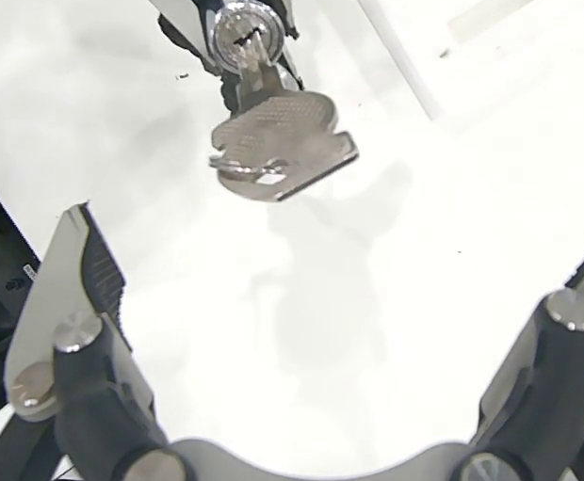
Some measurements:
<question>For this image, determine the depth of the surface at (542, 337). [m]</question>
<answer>0.072 m or so.</answer>
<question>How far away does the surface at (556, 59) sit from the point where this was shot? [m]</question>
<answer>Looks like 0.400 m.</answer>
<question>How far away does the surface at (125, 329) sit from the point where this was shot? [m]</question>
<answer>0.459 m or so.</answer>
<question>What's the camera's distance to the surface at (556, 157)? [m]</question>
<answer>Depth: 0.415 m.</answer>
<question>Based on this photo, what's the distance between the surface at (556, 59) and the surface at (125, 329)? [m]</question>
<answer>Approximately 0.497 m.</answer>
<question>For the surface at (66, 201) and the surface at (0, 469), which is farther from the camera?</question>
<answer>The surface at (66, 201).</answer>
